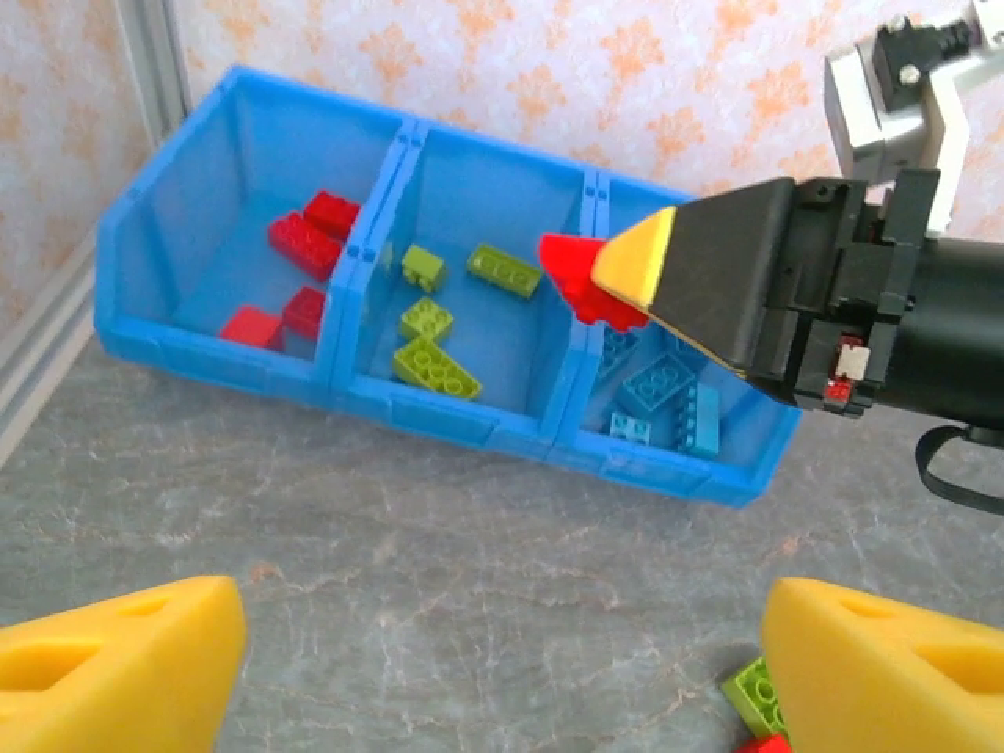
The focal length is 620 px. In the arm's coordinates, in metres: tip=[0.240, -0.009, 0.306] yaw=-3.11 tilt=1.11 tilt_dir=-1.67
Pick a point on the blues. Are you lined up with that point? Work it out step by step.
Blues: pixel (667, 392)
Going straight down, the gripper lands: below the picture
Offset right in the picture ≈ 0.212 m
Offset up in the picture ≈ 0.267 m
Picture right, in the arm's axes = (cos(yaw), sin(yaw)) = (cos(-3.11), sin(-3.11)) = (-1.000, -0.032)
Picture up, in the arm's axes = (-sin(yaw), cos(yaw)) = (0.032, -1.000)
Move = offset right * picture right + offset up * picture up = 0.212 * (-1.000, -0.032) + 0.267 * (0.032, -1.000) = (-0.203, -0.274) m
Target = tip + move = (0.240, -0.009) + (-0.203, -0.274) = (0.037, -0.283) m
Distance to move = sqrt((-0.203)^2 + (-0.274)^2) = 0.341 m
Lined up (within 0.02 m)? 0.341 >= 0.02, so no
